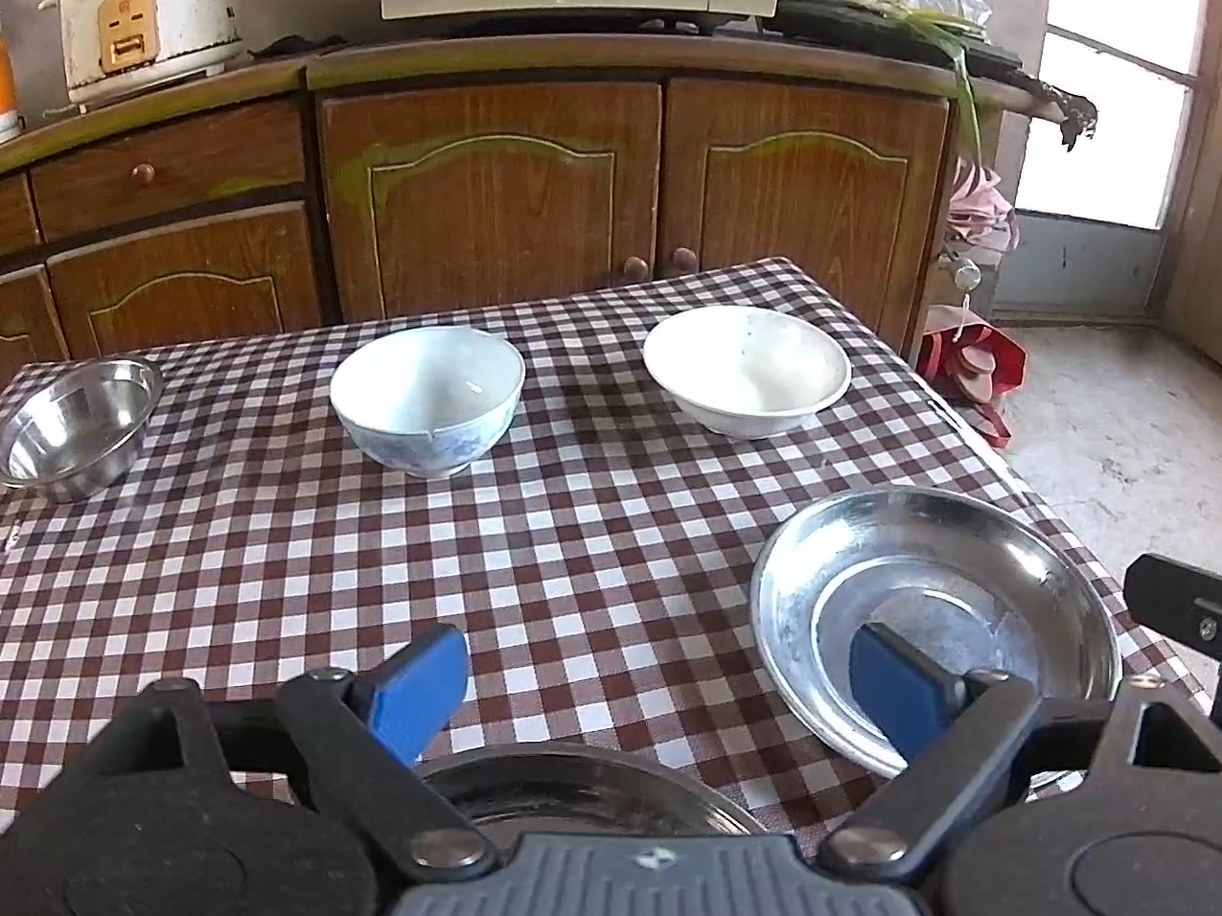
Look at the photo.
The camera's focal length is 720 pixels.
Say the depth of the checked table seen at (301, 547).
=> Looks like 39.4 centimetres.
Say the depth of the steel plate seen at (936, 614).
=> Looks like 37.9 centimetres.
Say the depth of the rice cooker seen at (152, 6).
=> Looks like 54.8 centimetres.
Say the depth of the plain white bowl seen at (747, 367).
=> Looks like 56.2 centimetres.
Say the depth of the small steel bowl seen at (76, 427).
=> Looks like 43.9 centimetres.
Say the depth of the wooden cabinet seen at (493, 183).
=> Looks like 70.6 centimetres.
